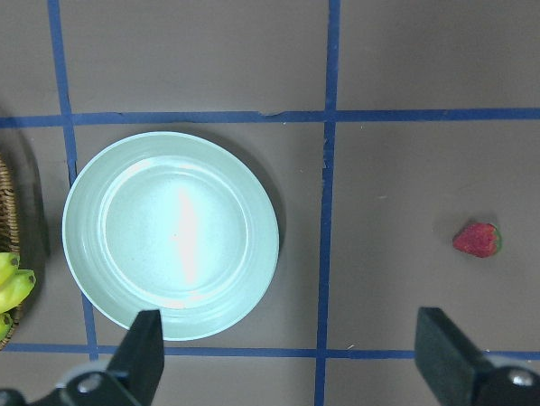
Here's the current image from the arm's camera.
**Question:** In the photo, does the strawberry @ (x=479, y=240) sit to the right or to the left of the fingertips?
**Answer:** right

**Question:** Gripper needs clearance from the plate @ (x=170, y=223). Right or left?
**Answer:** right

